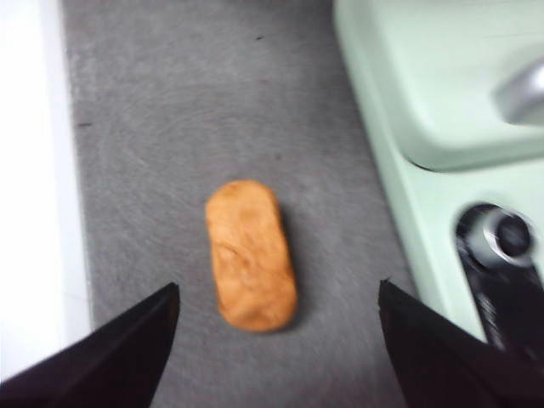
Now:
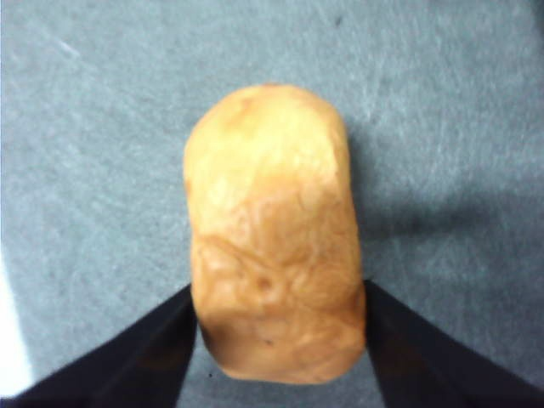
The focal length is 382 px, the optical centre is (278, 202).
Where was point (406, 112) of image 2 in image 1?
[313, 201]
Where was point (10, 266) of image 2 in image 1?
[93, 274]
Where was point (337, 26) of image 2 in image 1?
[278, 160]
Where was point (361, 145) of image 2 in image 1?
[290, 216]
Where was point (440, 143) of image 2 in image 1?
[330, 217]
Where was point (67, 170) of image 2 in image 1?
[134, 223]
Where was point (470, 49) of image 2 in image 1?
[342, 174]
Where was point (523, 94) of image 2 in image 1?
[369, 195]
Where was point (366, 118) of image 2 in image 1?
[292, 203]
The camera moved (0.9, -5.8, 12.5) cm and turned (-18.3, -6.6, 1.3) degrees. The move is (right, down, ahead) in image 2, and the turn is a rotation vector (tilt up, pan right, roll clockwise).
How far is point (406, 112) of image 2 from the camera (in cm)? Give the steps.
In image 1: (313, 201)
Lens distortion: small
With the camera's turn undone = (313, 201) rotated by (18.3, 6.6, -1.3) degrees = (360, 72)
Shift in x = 360 − 406 = -46 px
Pixels from centre = 360 − 278 = 82 px
Depth = (focal length × move right − pixels from centre × move ahead) ÷ shift = (382 × 0.9 − 82 × 12.5) ÷ (-46) = (343.8 − 1025) ÷ (-46) = -681.2 ÷ (-46) = 14.8 cm
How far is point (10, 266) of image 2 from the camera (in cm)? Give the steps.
In image 1: (93, 274)
Lens distortion: small
With the camera's turn undone = (93, 274) rotated by (18.3, 6.6, -1.3) degrees = (147, 154)
Shift in x = 147 − 10 = 137 px
Pixels from centre = 147 − 278 = -131 px
Depth = (focal length × move right − pixels from centre × move ahead) ÷ shift = (382 × 0.9 − (-131) × 12.5) ÷ 137 = (343.8 − (-1637.5)) ÷ 137 = 1981.3 ÷ 137 = 14.5 cm
